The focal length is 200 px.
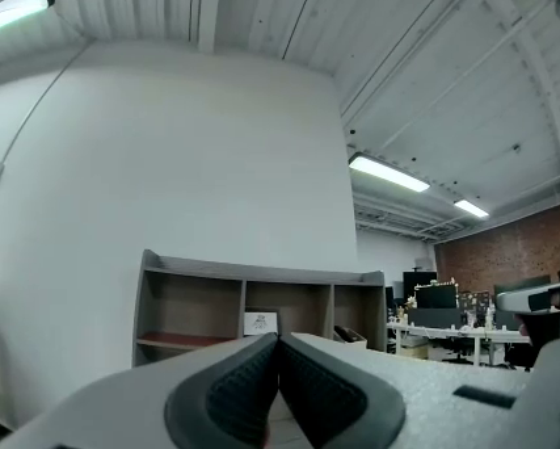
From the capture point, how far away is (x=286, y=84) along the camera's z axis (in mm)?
1160

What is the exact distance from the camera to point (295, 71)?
125.6cm

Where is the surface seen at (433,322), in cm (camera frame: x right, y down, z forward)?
(185.1, 113.4, 187.1)

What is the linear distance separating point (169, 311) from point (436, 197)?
4124 mm

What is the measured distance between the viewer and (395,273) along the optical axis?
4.01 m

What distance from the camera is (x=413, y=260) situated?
4.36 meters

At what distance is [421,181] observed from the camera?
2006 mm

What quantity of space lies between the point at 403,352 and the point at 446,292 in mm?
1035

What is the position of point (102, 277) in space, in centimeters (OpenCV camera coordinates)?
(-62.7, 18.0, 53.8)

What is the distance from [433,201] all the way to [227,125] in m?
3.88

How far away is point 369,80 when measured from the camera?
1403 millimetres

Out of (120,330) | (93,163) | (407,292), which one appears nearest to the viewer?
(120,330)

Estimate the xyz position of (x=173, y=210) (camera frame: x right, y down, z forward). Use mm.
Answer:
(-404, -57, 698)

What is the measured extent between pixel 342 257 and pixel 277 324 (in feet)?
1.38

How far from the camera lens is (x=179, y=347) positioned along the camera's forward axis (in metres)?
0.45

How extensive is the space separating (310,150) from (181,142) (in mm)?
633

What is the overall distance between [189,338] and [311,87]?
5.175ft

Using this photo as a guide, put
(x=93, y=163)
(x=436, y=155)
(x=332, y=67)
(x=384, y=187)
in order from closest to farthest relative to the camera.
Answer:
(x=93, y=163) → (x=332, y=67) → (x=436, y=155) → (x=384, y=187)

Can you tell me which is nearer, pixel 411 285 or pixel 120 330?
pixel 120 330

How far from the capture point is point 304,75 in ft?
4.17

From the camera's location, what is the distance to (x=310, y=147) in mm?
1021

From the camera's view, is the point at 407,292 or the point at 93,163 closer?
the point at 93,163
